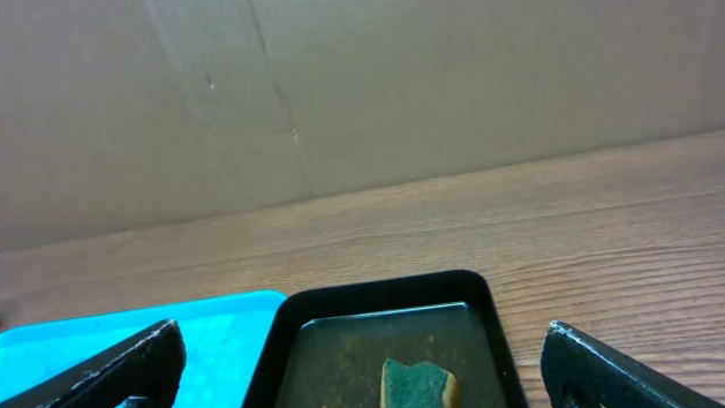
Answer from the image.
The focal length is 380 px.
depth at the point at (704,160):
480 mm
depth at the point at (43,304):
533 mm
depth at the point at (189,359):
365 mm
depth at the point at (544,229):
426 mm
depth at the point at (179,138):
621 mm
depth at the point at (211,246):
582 mm
